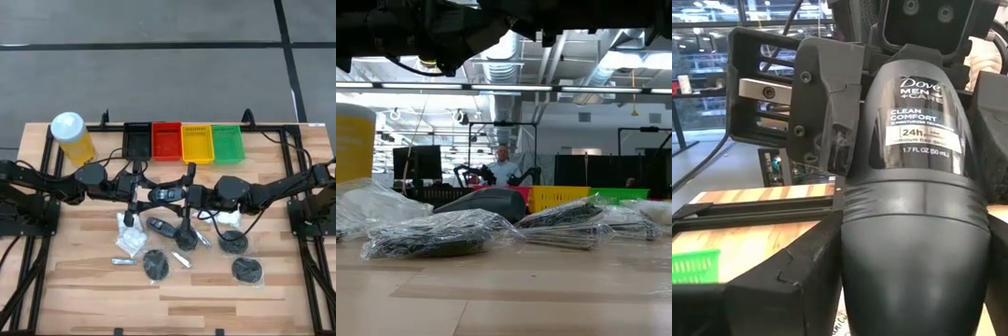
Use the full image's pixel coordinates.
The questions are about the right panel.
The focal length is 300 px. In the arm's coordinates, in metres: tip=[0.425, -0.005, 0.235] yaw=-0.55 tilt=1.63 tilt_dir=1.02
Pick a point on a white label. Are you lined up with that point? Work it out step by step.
White label: pixel (933, 137)
Spot straight below the gripper: (912, 223)
Error right in the image ≈ 0.007 m
Error up in the image ≈ -0.008 m, ignoring height (the point only appears above the landing spot because of the viewpoint)
Image right, in the arm's axes = (cos(yaw), sin(yaw)) = (cos(-0.55), sin(-0.55)) = (0.853, -0.523)
Image up, in the arm's axes = (-sin(yaw), cos(yaw)) = (0.523, 0.853)
Move = error right * image right + error up * image up = 0.007 * (0.853, -0.523) + (-0.008) * (0.523, 0.853) = (0.002, -0.010) m
Target = tip + move = (0.425, -0.005) + (0.002, -0.010) = (0.427, -0.015) m
Length of the move = sqrt(0.002^2 + (-0.010)^2) = 0.010 m
Lined up (within 0.02 m)? 0.010 < 0.02, so yes
